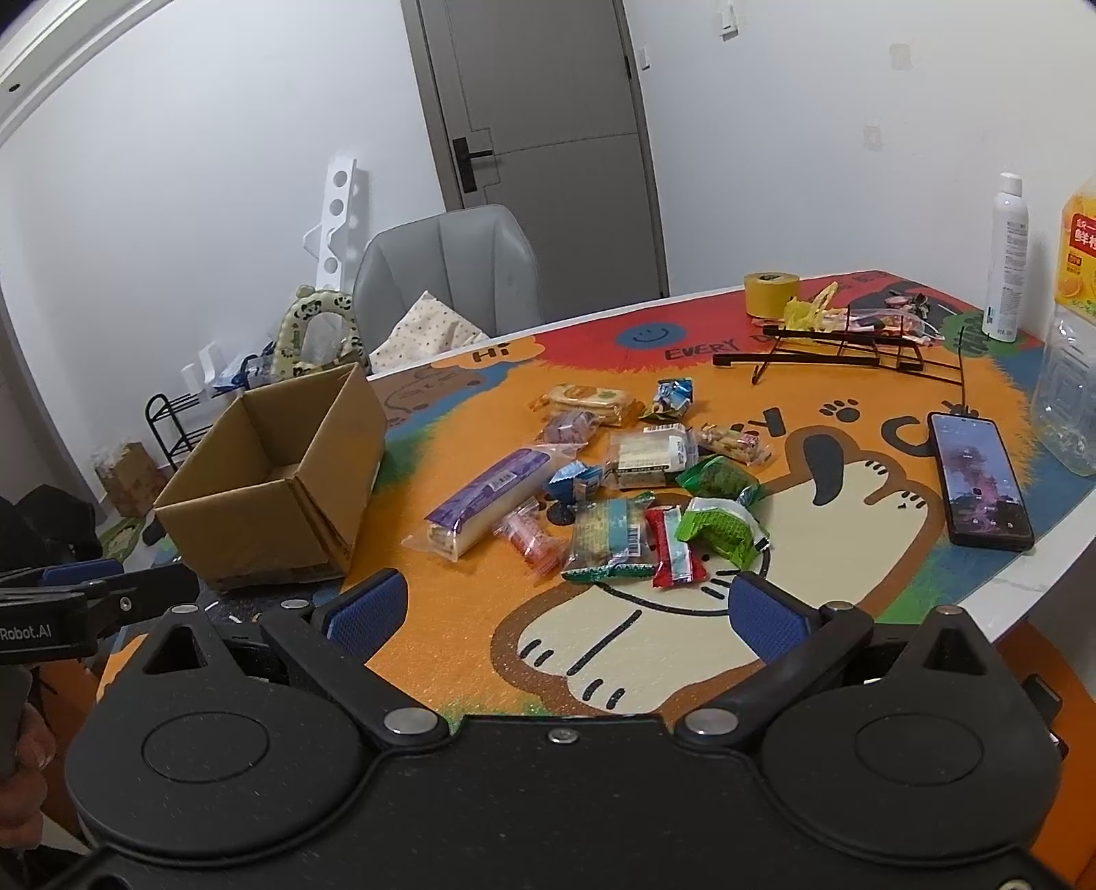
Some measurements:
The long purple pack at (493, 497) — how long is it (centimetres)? 13 cm.
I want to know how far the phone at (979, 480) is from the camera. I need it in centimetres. 30 cm.
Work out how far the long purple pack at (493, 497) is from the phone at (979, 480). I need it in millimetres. 385 mm.
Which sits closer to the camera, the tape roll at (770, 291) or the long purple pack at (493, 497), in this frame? The long purple pack.
